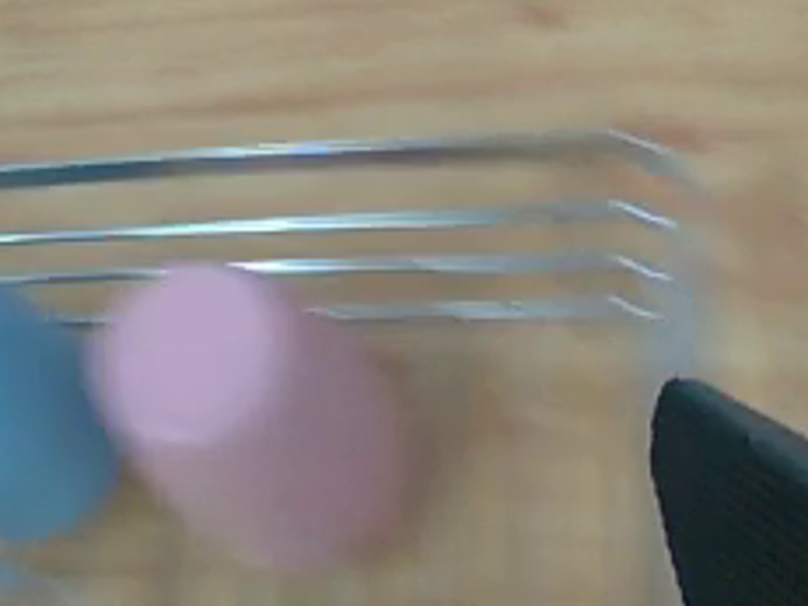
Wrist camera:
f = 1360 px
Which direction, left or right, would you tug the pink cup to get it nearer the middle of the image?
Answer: right
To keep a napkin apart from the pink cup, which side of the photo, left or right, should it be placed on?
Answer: right
